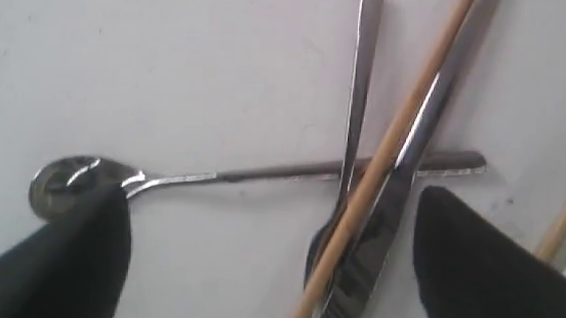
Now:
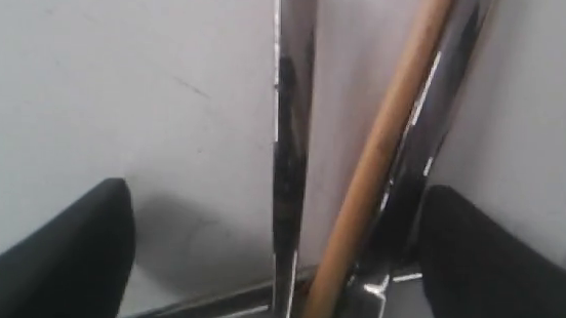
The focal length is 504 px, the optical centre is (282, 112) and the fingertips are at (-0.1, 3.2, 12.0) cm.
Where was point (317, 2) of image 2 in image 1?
[381, 10]
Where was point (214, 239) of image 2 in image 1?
[313, 134]
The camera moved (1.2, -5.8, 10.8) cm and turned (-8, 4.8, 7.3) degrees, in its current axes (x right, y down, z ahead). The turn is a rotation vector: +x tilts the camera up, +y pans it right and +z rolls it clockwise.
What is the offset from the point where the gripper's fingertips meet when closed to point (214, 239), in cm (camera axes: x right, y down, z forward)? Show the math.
In image 1: (313, 134)
Lens distortion: small
Corrected for the turn = (313, 134) rotated by (8, -4.8, -7.3) degrees = (269, 62)
Shift in y = 62 - 239 = -177 px
Pixels from centre = 62 - 112 = -50 px
Depth = (focal length × move down - pixels from centre × move ahead) / shift = (504 × (-5.8) - (-50) × 10.8) / (-177) = (-2923.2 - (-540)) / (-177) = -2383.2 / (-177) = 13.5 cm
Right of the camera = (x - centre x) × depth / focal length = (214 - 282) × 13.5 / 504 = -1.8 cm
Down from the camera = (y - centre y) × depth / focal length = (239 - 112) × 13.5 / 504 = 3.4 cm
Offset = (right, down, depth) - fingertips = (-1.8, 3.4, 13.5) - (-0.1, 3.2, 12.0) = (-1.7, 0.2, 1.5) cm
Would closing now pinch that exact spot? maybe
